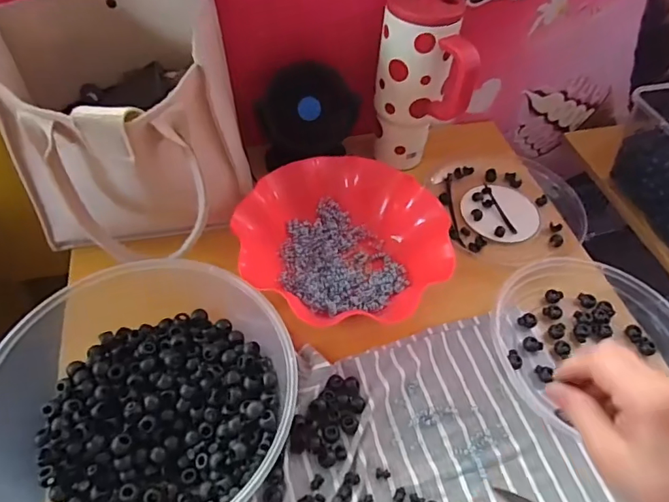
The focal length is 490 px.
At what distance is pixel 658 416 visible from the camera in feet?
0.984

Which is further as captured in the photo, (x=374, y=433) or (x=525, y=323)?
(x=525, y=323)

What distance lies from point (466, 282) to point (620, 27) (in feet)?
1.487

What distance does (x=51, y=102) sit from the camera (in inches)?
21.27

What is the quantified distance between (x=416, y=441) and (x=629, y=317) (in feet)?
0.934

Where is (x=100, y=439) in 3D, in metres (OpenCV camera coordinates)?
(-0.190, 0.153, 0.398)

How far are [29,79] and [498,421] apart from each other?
1.901 feet

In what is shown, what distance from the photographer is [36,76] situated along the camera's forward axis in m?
0.513

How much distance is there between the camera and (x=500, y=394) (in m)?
0.476

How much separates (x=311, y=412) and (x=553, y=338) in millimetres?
263

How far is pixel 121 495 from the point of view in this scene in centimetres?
38.7

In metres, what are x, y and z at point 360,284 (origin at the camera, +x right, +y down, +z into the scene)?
(0.028, 0.036, 0.530)

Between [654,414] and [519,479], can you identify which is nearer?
[654,414]

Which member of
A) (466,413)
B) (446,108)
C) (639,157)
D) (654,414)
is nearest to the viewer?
(654,414)

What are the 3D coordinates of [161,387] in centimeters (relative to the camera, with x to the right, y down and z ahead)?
(-14.5, 11.4, 41.2)

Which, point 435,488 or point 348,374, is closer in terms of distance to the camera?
point 435,488

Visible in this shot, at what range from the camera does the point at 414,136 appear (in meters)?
0.645

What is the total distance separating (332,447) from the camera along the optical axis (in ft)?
1.415

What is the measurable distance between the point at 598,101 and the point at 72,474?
34.03 inches

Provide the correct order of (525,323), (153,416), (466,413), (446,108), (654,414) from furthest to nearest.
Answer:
(446,108) > (525,323) > (466,413) > (153,416) > (654,414)

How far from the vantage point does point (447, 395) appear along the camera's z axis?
1.549 ft

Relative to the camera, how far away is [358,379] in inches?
18.66

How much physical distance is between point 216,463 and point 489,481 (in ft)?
0.761
